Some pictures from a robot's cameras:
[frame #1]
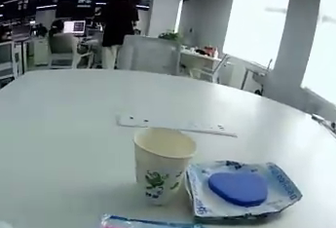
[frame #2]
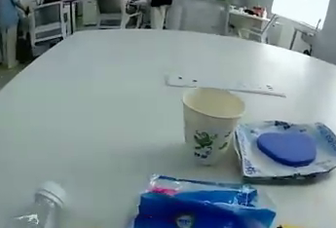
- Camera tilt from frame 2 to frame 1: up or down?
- up
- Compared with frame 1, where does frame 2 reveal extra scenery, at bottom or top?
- bottom
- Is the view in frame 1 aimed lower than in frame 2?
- no
